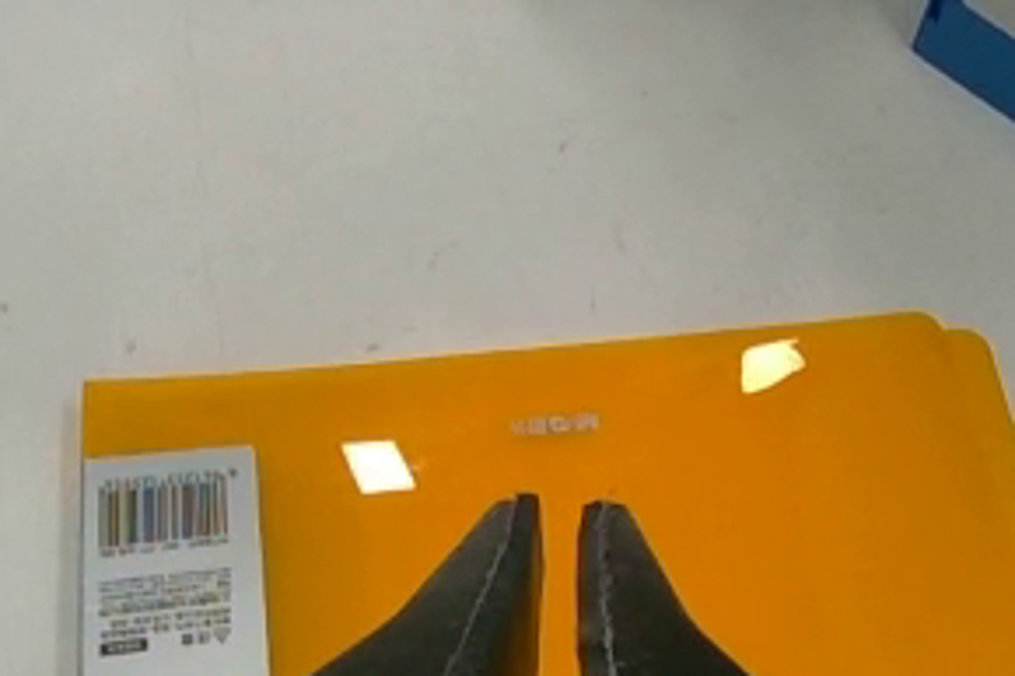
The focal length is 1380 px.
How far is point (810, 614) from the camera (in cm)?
35.0
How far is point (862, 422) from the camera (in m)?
0.380
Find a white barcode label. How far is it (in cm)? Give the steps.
Location: (169, 537)
Opposite edges: (80, 596), (259, 585)
Size in pixels = √((259 − 80)² + (596 − 585)²) = 179 px
Real size ≈ 4.2 cm
Distance = focal length × real size / size in pixels = 1380 × 4.2 / 179 = 32.4 cm
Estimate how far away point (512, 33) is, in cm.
44.4
